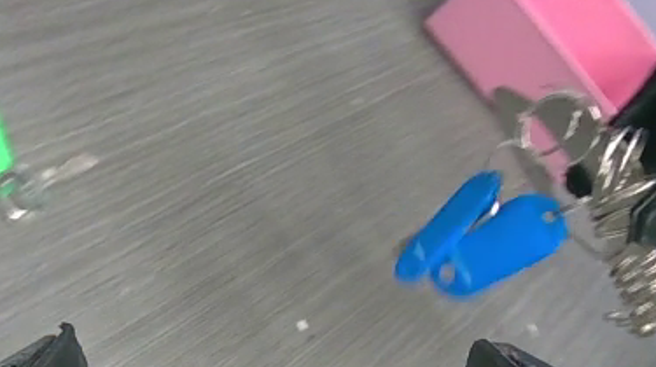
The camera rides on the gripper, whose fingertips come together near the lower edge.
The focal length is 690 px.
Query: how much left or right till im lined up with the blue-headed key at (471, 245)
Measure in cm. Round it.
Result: right 6
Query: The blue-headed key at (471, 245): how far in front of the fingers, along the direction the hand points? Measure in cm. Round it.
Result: 7
